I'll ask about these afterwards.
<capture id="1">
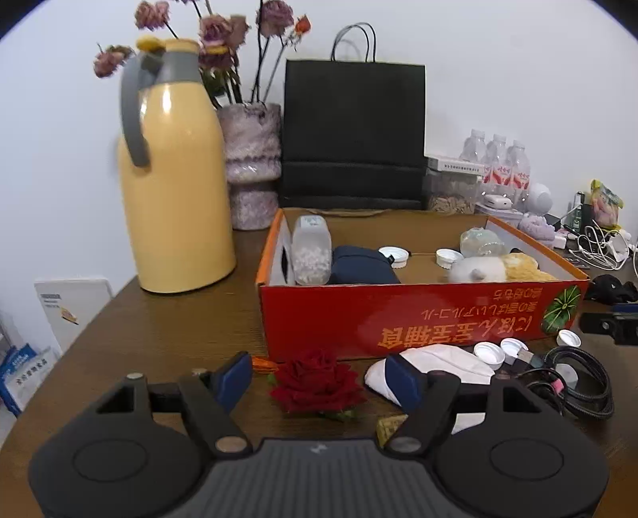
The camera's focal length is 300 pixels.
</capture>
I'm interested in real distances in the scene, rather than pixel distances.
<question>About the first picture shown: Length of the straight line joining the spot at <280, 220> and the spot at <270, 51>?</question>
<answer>41.7 centimeters.</answer>
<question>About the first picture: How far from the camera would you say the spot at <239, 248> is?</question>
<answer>45.5 centimeters.</answer>
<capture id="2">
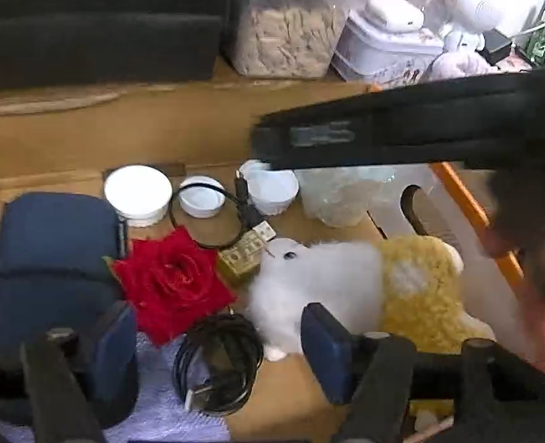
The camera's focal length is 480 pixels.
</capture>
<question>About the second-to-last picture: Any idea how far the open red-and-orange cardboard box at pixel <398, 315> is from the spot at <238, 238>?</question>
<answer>37.1 centimeters.</answer>
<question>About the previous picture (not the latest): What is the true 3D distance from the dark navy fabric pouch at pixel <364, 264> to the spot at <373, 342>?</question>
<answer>10.4 centimeters.</answer>
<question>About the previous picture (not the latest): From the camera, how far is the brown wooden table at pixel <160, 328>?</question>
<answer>26.8 centimeters.</answer>
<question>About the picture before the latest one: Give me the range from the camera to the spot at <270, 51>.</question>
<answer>45.7 centimeters.</answer>
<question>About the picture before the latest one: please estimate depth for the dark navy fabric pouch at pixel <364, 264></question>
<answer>30.1 centimeters.</answer>
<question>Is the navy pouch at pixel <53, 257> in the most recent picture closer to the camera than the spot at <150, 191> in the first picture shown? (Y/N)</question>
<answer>Y.</answer>
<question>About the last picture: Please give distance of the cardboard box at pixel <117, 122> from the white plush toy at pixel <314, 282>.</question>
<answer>15.2 centimeters.</answer>
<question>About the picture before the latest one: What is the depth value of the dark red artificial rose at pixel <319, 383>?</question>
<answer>17.4 centimeters.</answer>
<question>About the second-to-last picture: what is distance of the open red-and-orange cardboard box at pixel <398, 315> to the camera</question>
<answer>20.9 centimeters.</answer>
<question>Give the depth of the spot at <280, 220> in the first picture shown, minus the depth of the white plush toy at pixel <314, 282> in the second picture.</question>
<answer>12.0 centimeters.</answer>
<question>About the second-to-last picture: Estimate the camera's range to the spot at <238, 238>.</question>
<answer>50.2 centimeters.</answer>
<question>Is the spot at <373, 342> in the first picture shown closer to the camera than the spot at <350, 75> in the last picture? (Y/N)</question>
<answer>Y.</answer>
